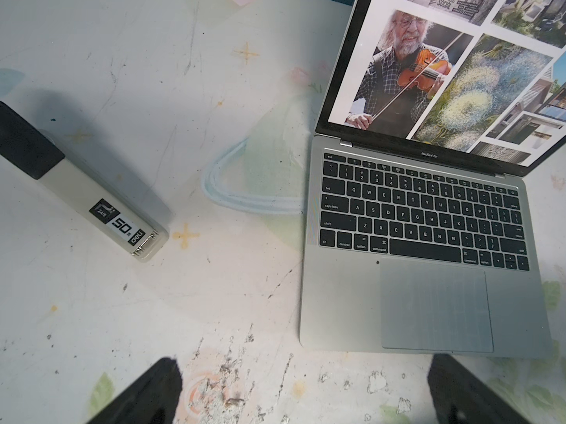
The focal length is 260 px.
Prompt: Looking through the gripper camera, what's the vertical distance between the gripper's aim line and the silver-grey laptop?
Response: 4 inches up.

Prompt: Need the left-right offset of the silver-grey laptop wrt the fingertips.
Response: 6 inches right.

Prompt: How far past the fingertips, in the pointing direction, is the silver-grey laptop?
Response: About 8 inches.

